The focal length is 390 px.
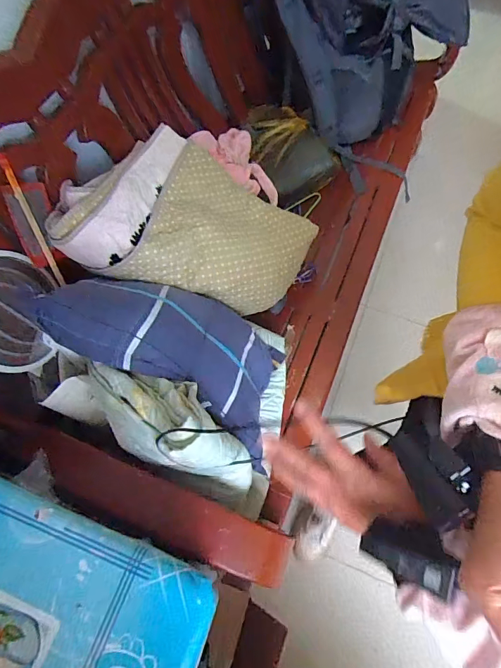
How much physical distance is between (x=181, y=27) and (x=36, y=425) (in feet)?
3.40

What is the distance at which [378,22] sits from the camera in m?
1.17

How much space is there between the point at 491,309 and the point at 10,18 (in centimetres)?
111.5

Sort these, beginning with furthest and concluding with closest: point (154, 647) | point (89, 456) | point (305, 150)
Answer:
point (305, 150), point (89, 456), point (154, 647)

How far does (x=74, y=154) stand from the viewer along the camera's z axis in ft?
2.75

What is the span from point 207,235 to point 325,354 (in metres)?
0.46

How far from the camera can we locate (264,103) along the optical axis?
1251 mm

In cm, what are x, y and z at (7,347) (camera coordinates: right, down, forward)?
(-45.8, 2.5, 74.2)

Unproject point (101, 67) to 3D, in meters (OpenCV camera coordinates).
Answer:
(-0.317, -0.569, 0.839)

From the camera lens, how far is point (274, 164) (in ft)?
3.90

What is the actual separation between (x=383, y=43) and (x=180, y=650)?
1.43 meters

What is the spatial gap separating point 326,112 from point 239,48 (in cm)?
32.0

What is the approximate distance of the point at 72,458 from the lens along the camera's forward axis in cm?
67.2

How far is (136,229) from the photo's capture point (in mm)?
775

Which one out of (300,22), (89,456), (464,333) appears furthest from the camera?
(300,22)

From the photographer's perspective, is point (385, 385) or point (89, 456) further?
point (89, 456)

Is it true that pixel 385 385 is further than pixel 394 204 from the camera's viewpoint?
No

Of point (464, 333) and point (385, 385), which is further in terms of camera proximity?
point (385, 385)

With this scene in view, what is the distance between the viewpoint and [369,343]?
1.18 m

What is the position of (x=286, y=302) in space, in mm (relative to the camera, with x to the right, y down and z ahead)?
(95, -82, 1034)

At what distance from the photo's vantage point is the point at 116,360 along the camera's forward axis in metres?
0.66

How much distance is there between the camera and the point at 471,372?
0.944 feet

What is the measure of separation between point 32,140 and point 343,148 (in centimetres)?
89.9
